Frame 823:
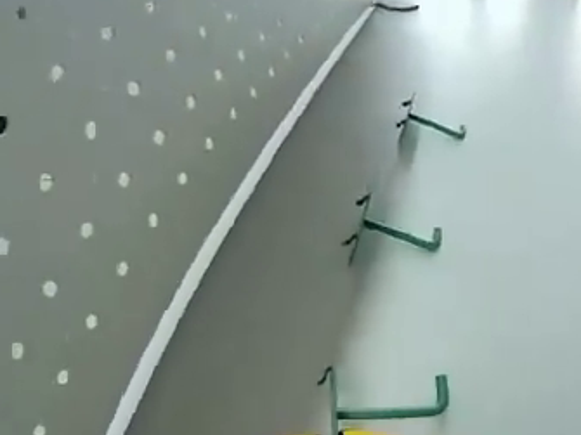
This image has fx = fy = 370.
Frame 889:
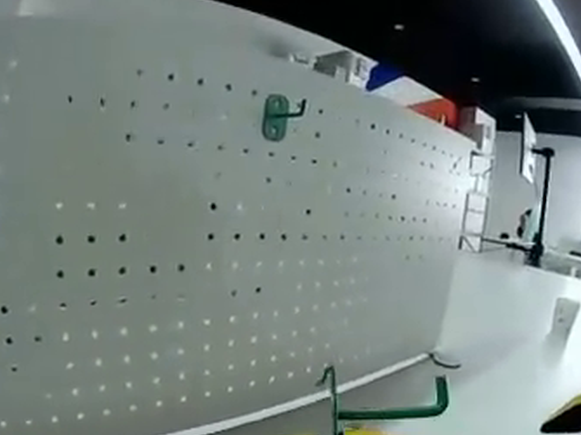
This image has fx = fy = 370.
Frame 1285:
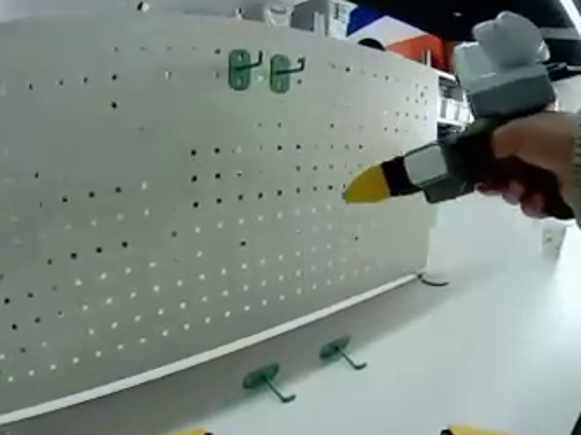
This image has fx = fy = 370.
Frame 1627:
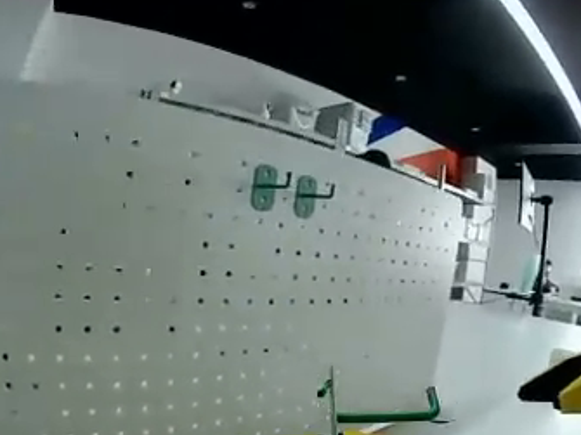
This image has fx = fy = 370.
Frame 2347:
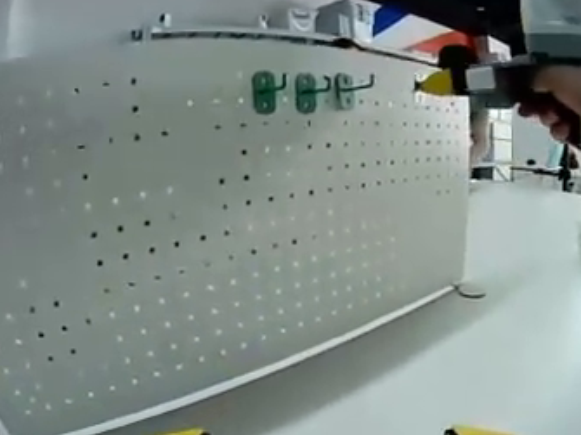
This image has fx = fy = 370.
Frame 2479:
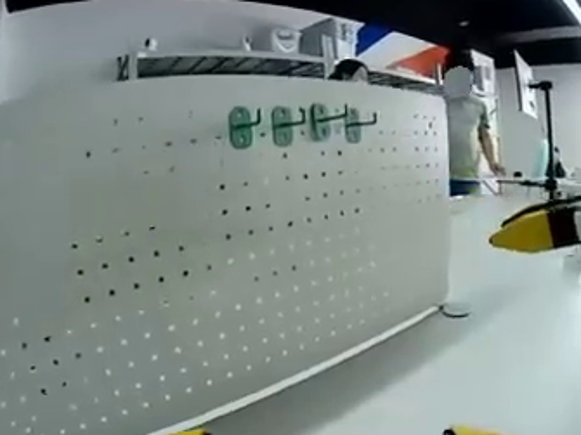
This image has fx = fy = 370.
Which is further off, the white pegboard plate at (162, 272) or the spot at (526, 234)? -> the white pegboard plate at (162, 272)
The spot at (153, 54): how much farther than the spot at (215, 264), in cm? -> ~172 cm
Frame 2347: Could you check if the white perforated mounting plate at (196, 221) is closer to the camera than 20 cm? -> nope
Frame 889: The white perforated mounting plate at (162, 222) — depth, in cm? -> ~28 cm
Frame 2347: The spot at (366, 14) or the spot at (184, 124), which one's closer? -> the spot at (184, 124)
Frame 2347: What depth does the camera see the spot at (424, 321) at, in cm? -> ~50 cm
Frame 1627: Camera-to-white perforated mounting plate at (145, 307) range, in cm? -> ~29 cm
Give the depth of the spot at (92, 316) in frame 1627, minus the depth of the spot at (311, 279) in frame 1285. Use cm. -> -21 cm
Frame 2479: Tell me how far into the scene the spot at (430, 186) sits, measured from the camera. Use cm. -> ~55 cm
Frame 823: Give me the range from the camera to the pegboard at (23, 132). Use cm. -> ~9 cm
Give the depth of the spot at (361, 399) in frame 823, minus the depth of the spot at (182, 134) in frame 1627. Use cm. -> -17 cm
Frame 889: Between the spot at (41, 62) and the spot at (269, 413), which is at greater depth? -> the spot at (269, 413)
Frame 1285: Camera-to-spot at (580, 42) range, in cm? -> ~346 cm
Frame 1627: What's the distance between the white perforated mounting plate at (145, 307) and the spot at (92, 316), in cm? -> ~5 cm
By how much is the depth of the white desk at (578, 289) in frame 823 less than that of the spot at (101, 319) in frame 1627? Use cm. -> 13 cm
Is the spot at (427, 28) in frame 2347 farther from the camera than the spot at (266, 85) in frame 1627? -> yep
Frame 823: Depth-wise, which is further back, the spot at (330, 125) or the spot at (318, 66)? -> the spot at (318, 66)
